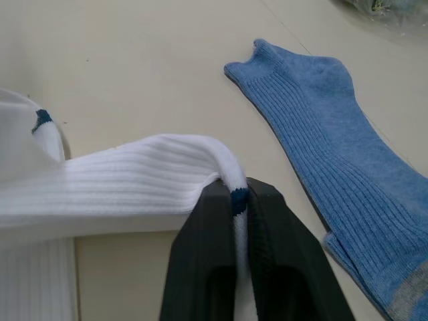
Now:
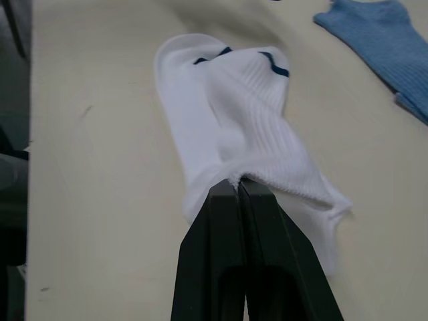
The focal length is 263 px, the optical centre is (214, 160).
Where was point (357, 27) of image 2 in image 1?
[283, 92]
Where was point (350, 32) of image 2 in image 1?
[272, 100]
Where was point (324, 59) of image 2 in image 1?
hidden
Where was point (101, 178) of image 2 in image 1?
out of view
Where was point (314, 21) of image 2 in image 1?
[226, 74]
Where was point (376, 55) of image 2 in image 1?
[305, 148]
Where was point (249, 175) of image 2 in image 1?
moved
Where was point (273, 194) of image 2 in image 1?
on the gripper
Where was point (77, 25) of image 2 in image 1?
out of view
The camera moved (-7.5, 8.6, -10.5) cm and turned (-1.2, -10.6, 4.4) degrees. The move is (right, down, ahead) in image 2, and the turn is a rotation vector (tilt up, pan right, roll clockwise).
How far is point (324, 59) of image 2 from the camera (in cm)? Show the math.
Same point in image 1: hidden, so can't triangulate
Depth ≈ 25.1 cm
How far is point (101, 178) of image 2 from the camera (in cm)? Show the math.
Same point in image 1: out of view, so can't triangulate
Depth ≈ 17.8 cm
